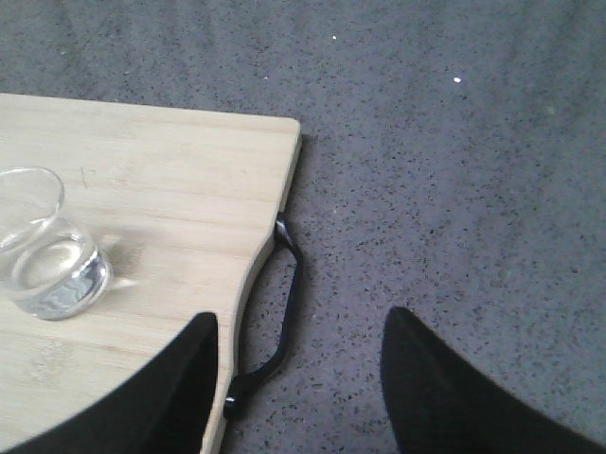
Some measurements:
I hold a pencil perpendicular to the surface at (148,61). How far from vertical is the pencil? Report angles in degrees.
about 0°

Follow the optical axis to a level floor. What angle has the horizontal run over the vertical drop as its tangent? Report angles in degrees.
about 39°

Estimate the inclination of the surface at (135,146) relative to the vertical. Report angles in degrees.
about 90°

